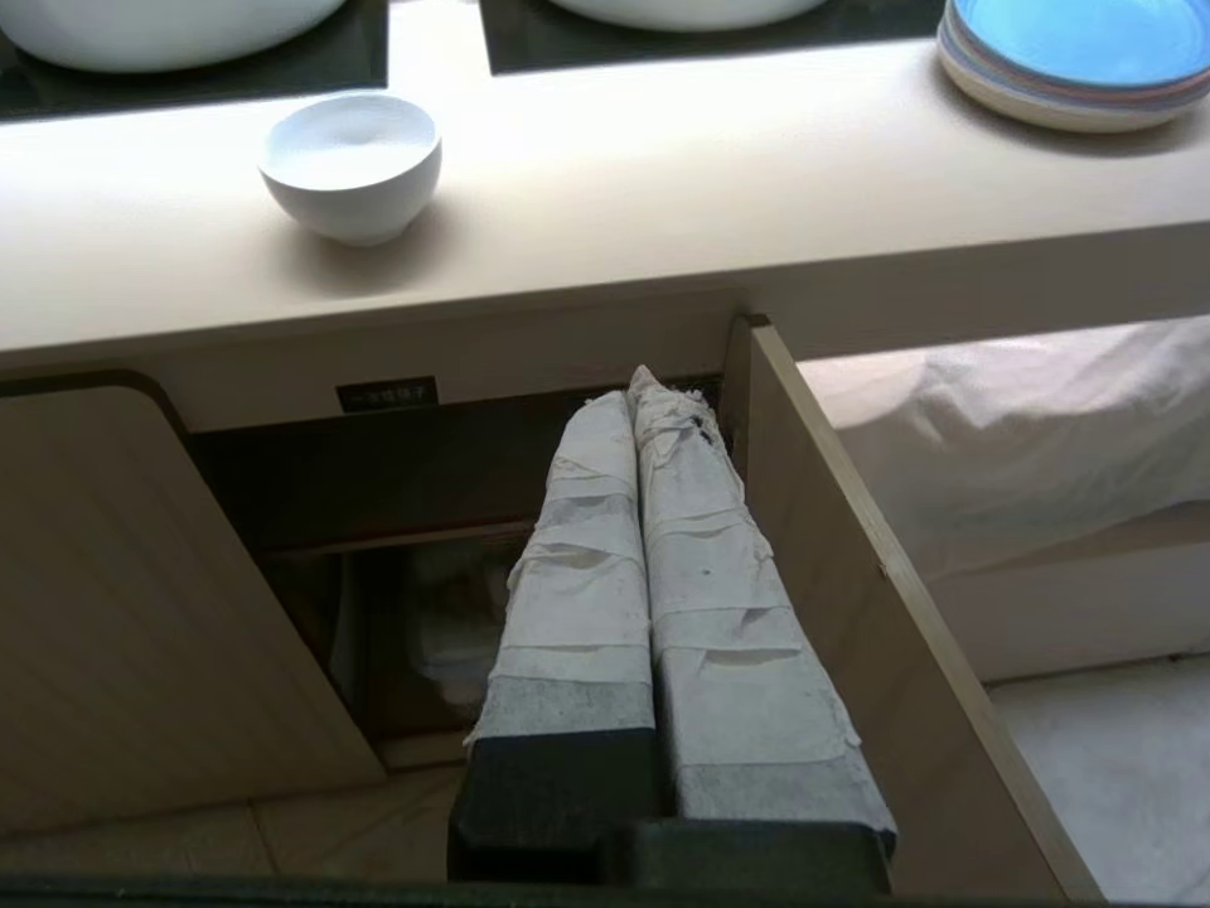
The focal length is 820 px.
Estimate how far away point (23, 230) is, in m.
0.553
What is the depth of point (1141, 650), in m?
1.260
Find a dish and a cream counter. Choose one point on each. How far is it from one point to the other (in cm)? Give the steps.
Dish: pixel (353, 160), depth ≈ 55.1 cm
Cream counter: pixel (73, 254), depth ≈ 53.6 cm
Difference in the image plane ≈ 19.5 cm
Depth difference = 55.1 − 53.6 = 1.5 cm
Distance = √(difference in the image plane² + depth difference²) = √(19.5² + 1.5²) = 19.6 cm
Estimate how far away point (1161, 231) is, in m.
0.532
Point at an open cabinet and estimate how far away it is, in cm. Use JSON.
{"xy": [387, 530], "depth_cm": 91.7}
